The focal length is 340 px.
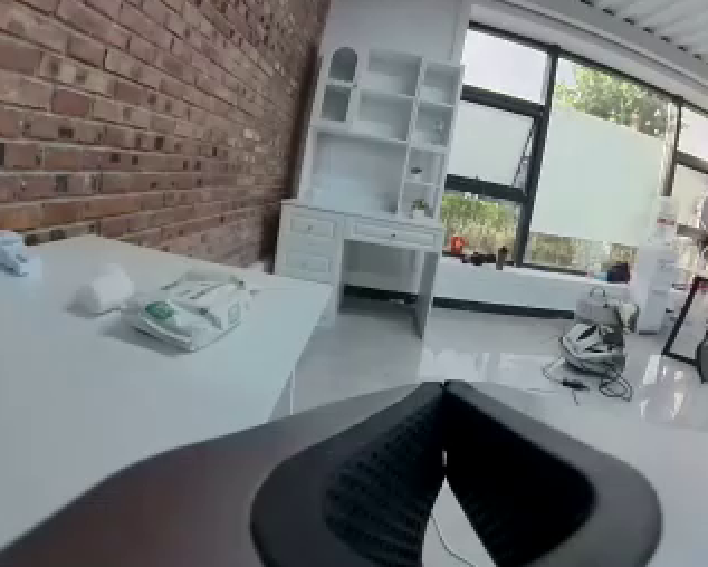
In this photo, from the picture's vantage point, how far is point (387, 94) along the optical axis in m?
2.060

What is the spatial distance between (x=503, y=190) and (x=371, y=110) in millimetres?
1429

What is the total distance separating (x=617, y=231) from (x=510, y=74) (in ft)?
6.440

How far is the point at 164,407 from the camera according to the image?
299 millimetres

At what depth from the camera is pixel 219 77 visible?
114.4 cm

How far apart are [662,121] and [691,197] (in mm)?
1021

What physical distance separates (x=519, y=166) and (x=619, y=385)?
2.050 meters

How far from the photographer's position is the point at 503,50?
2.345 metres

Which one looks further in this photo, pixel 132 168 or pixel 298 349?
pixel 132 168

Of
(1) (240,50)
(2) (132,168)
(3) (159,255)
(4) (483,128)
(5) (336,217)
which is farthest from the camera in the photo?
(4) (483,128)

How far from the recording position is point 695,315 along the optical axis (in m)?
2.376

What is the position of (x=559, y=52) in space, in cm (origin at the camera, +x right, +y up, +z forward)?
(182.8, 212.7, 224.9)

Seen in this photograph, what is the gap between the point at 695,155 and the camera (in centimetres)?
238.6

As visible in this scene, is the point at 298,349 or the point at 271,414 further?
the point at 298,349

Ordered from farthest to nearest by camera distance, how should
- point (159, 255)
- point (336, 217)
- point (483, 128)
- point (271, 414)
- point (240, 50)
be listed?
point (483, 128) > point (336, 217) > point (240, 50) > point (159, 255) > point (271, 414)

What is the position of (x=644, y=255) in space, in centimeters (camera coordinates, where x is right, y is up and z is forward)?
(273.4, 16.6, 246.1)

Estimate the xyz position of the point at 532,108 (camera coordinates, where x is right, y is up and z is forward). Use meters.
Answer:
(1.572, 1.574, 2.469)

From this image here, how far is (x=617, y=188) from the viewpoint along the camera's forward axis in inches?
102.90

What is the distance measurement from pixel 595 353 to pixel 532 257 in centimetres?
138.4

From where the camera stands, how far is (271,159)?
6.475 feet

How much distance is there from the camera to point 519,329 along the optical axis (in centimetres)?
246.7

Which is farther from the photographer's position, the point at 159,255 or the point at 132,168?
the point at 132,168

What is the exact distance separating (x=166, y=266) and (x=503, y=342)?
2.153 m
